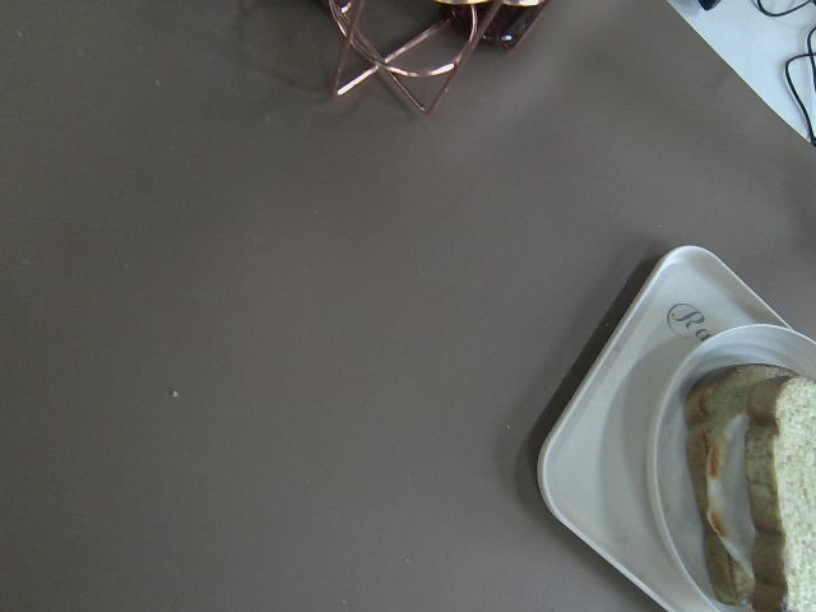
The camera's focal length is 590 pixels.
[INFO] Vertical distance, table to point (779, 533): 5.2 centimeters
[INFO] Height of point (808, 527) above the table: 5.4 centimeters
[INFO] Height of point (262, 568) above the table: 0.0 centimeters
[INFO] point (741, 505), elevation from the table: 3.5 centimeters
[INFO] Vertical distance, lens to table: 35.6 centimeters
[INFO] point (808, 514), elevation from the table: 5.5 centimeters
